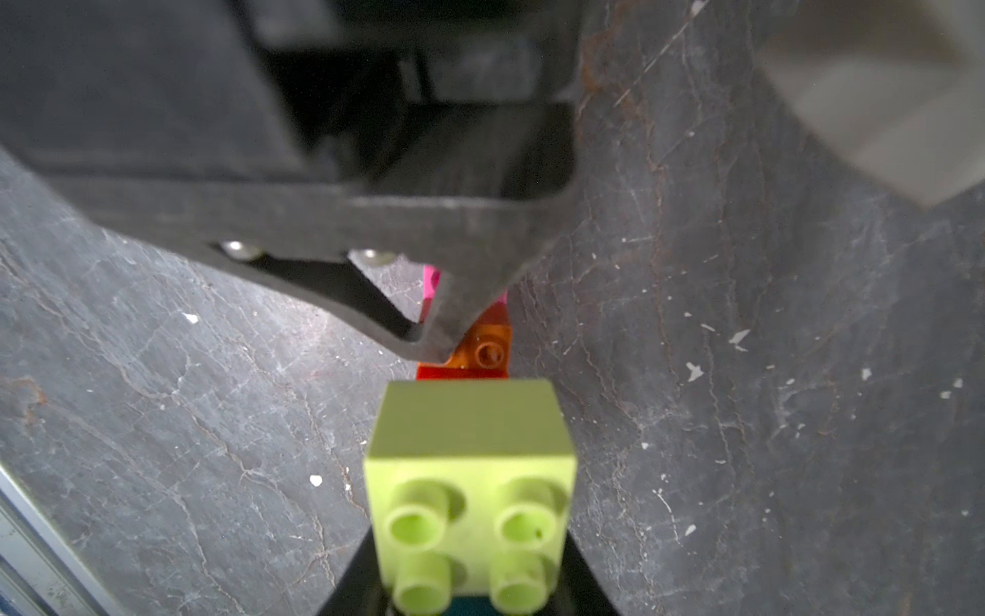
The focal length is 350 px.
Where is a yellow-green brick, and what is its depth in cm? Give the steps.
Position in the image: (470, 458)
Edges: (368, 499), (571, 495)
Size in the image = √((571 - 368)² + (499 - 495)²) = 203 px
Actual size ≈ 3.6 cm
Distance = focal length × actual size / size in the image = 350 × 3.6 / 203 = 6.2 cm
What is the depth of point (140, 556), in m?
0.206
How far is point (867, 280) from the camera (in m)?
0.154
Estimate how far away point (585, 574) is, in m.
0.073
